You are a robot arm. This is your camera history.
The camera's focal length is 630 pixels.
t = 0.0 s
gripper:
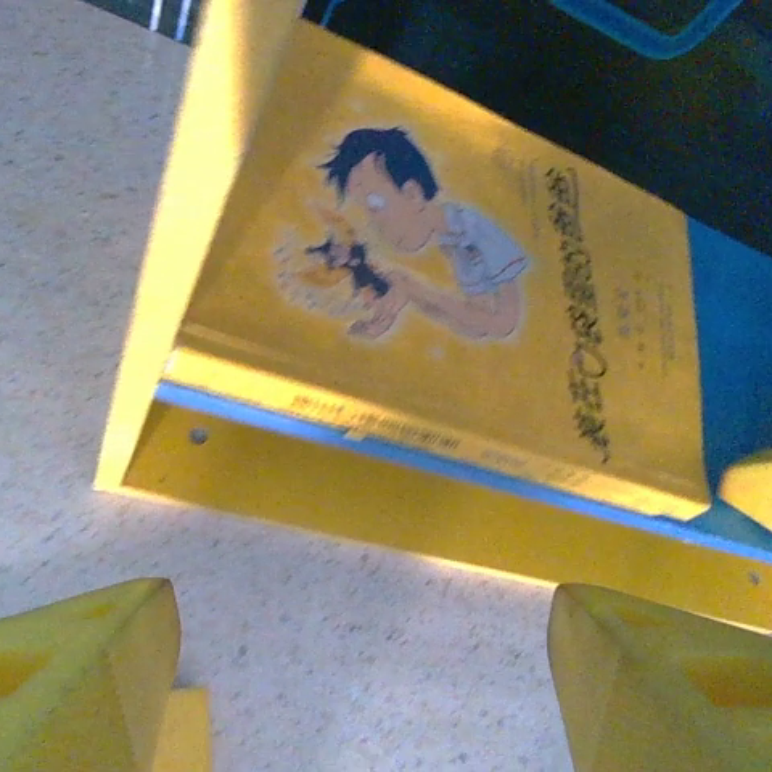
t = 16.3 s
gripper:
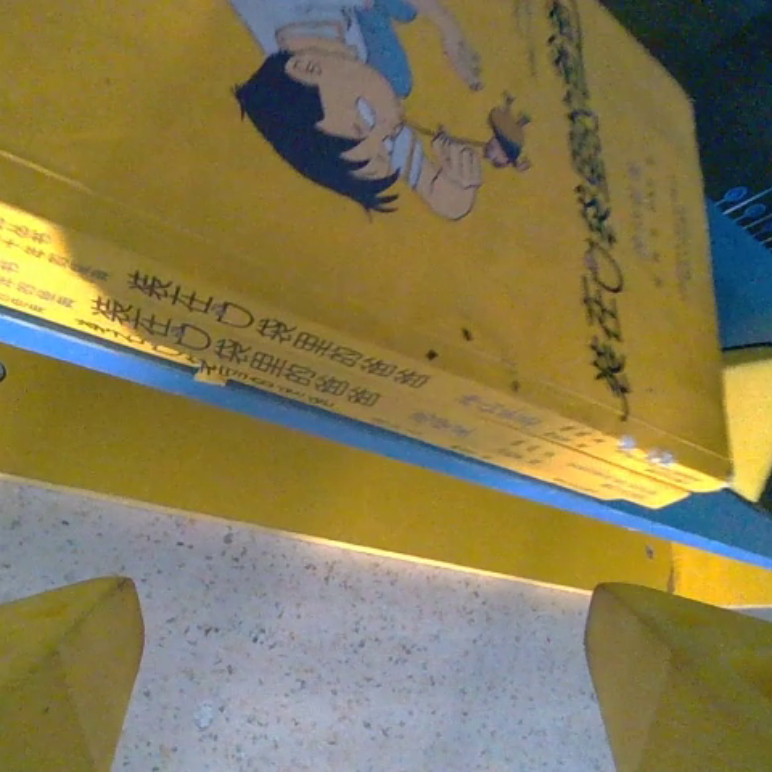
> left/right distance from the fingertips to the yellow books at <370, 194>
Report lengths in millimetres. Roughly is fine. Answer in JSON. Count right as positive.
{"right_mm": 1}
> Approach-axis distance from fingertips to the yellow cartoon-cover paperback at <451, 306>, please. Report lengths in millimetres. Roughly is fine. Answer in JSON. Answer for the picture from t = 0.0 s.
{"result_mm": 146}
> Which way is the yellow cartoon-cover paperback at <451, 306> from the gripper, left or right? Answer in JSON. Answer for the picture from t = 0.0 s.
{"result": "right"}
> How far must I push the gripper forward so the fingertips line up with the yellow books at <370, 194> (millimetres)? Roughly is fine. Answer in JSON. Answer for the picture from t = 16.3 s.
{"result_mm": 62}
